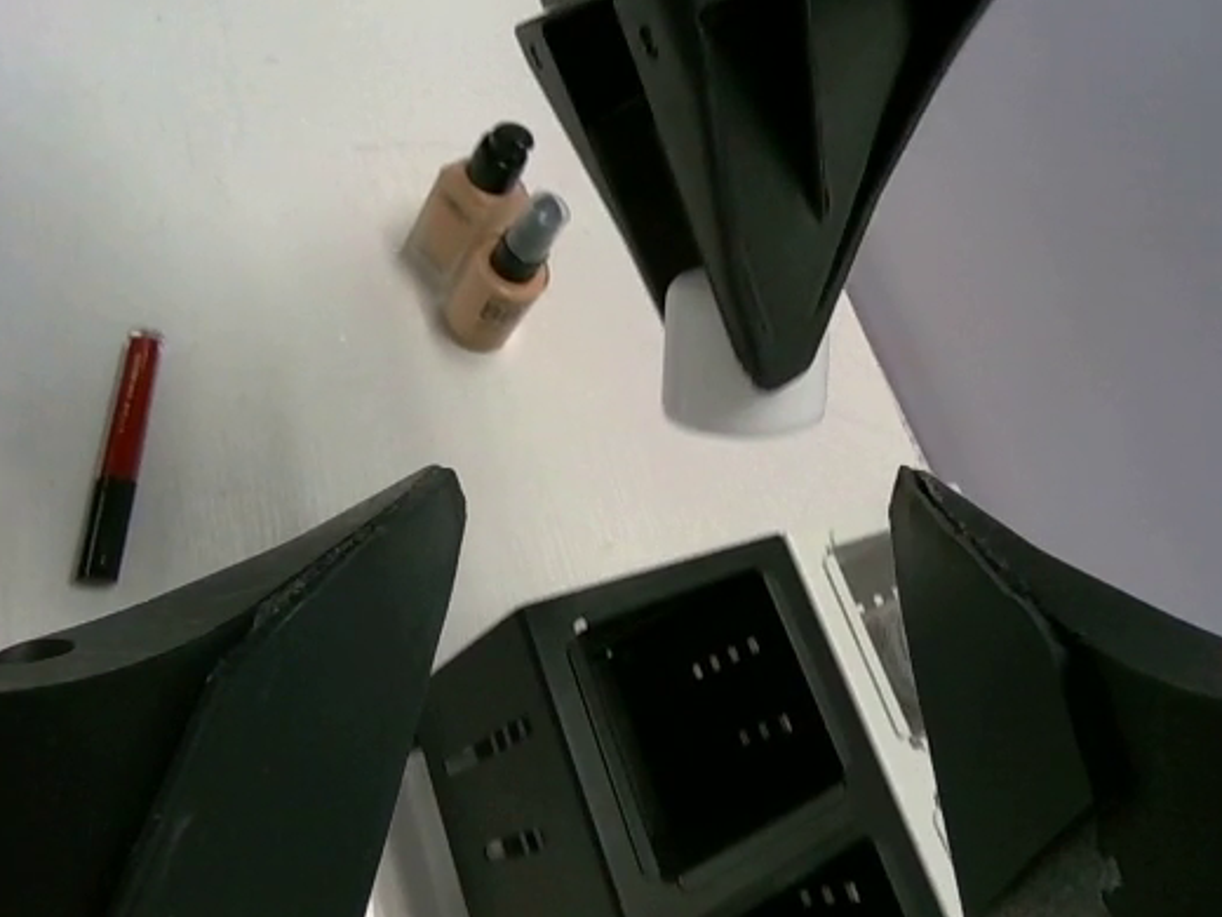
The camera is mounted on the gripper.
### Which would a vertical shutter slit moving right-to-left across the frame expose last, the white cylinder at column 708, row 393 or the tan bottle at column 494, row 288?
The tan bottle.

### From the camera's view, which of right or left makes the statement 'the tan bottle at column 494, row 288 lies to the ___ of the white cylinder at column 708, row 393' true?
Left.

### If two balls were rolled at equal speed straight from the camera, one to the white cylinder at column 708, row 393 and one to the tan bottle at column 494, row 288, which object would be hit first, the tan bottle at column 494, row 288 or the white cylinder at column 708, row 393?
The white cylinder.

